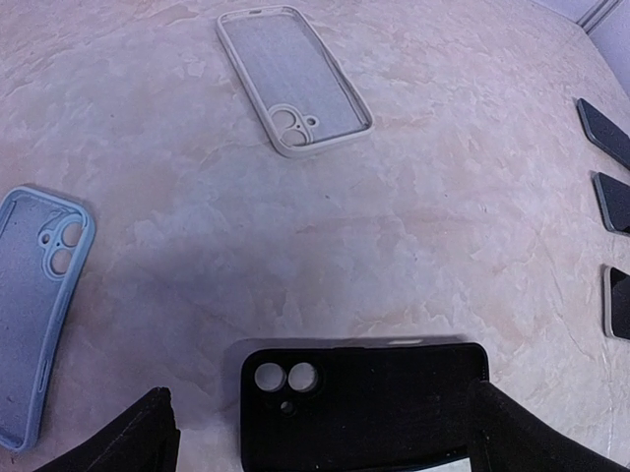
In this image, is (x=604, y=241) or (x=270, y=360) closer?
(x=270, y=360)

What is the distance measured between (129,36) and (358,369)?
0.302 m

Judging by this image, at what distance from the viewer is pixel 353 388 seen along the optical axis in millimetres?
180

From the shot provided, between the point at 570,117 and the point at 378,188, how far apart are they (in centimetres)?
31.6

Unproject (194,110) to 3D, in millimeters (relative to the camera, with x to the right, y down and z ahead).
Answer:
(-83, -86, 216)

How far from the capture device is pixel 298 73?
0.795 feet

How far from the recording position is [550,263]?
246 millimetres

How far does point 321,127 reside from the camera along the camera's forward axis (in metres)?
0.231

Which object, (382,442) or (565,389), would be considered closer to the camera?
(382,442)

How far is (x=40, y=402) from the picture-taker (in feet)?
0.428

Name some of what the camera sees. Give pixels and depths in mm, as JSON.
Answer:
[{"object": "matte black phone case", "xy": [364, 388], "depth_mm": 181}]

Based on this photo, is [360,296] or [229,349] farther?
[360,296]

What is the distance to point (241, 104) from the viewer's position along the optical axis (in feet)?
0.741

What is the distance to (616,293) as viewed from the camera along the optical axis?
251 mm

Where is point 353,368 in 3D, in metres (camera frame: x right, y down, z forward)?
(0.021, 0.073, 0.183)

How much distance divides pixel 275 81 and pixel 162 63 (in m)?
0.089

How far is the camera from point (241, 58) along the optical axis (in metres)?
0.237

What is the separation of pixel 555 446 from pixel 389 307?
15.0 centimetres
